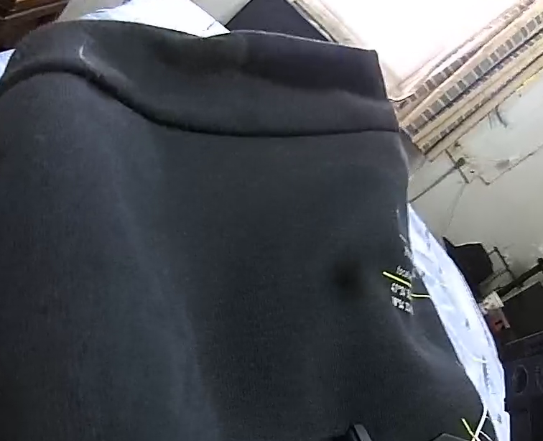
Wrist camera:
(1) Could you figure out which of the spot at (424, 325) and the black sweatshirt at (179, 281) is farther away?
Solution: spot at (424, 325)
(2) How far back from the lens is the spot at (531, 431), in cm?
Solution: 19.1
(3) Which of the spot at (284, 222) and the spot at (152, 319) is at the greater distance from the camera?
Solution: spot at (284, 222)
(4) Looking at this photo, what's the depth of the spot at (482, 47), in cm?
Solution: 138.1
(5) i need the depth for the spot at (137, 328)
Give it in cm.
Solution: 7.0
(6) Compute the norm of the vector from the black sweatshirt at (179, 281) to the spot at (482, 47). Give it in cm.
Solution: 163.6
(7) Determine whether the spot at (142, 365) is positioned at a distance of less than 4 cm from the camera. Return a boolean.
Solution: False
